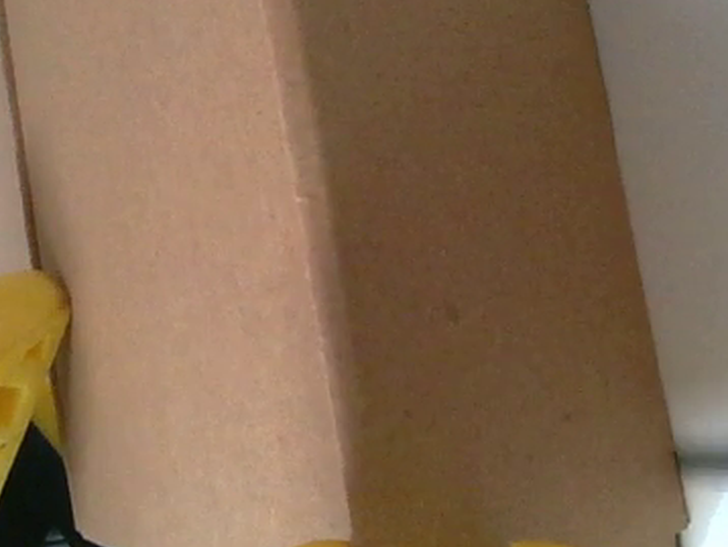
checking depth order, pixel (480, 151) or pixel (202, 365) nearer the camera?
Going with pixel (480, 151).
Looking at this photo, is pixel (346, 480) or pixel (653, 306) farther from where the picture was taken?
I think pixel (653, 306).
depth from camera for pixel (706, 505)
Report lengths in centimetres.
10.8cm, roughly.
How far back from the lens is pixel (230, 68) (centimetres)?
Pixel (230, 68) sits about 10.5cm away.
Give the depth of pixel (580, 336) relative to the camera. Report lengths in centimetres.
10.7cm, roughly.
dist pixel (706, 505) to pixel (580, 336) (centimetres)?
Looks like 3.0cm.
